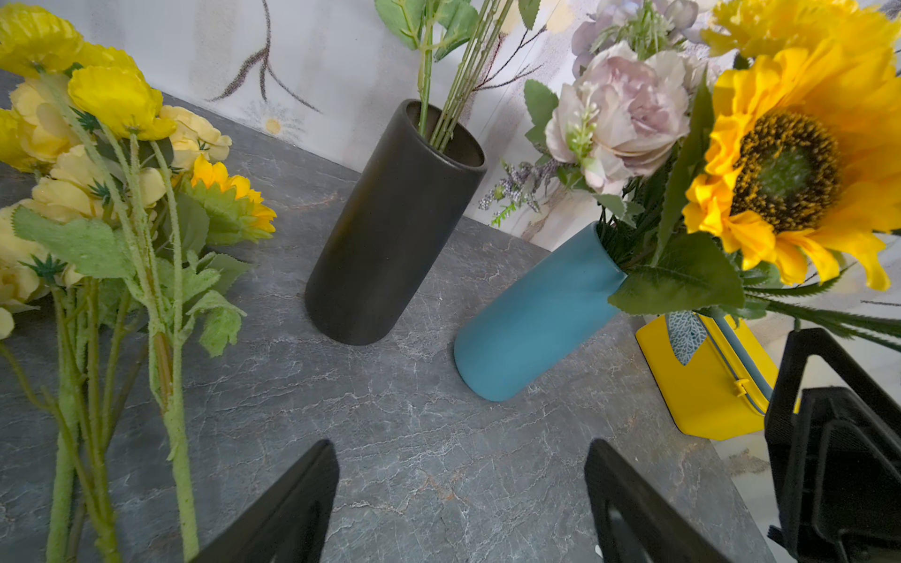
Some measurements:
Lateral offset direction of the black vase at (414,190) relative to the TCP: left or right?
left
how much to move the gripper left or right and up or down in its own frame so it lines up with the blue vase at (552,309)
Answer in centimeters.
8.4 cm right, 6.3 cm down
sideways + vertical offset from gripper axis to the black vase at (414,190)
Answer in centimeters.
2.8 cm left, 4.3 cm up
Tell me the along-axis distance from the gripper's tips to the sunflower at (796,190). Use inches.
2.7 in
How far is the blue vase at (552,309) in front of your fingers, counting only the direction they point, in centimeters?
17.7 cm
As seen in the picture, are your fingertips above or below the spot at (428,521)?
above
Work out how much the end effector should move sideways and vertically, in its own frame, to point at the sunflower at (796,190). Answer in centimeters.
14.0 cm right, 6.0 cm up
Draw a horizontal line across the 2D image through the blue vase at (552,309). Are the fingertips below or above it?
below
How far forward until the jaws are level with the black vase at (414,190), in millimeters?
148 mm
